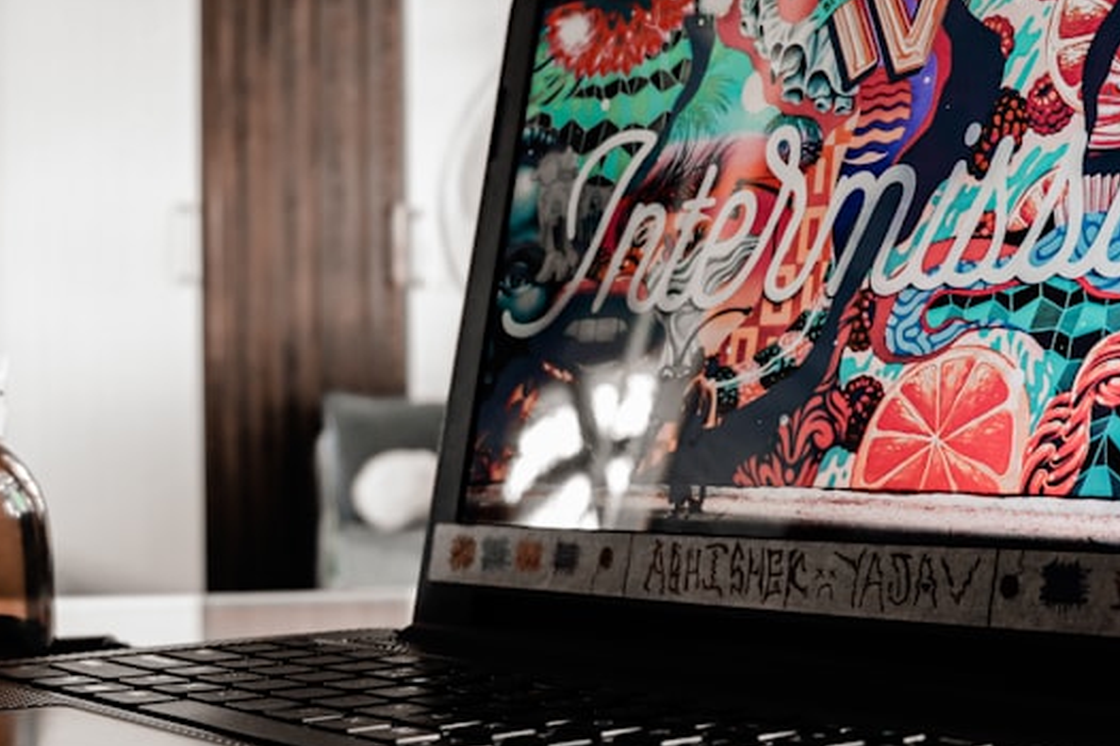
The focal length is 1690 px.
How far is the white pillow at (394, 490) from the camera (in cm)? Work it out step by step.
Endpoints: (350, 490), (433, 490)
Physical span ≈ 17.8 cm
Span in pixels = 433 − 350 = 83 px
Depth = focal length × physical span ÷ span in pixels = 1690 × 17.8 ÷ 83 = 362.4 cm
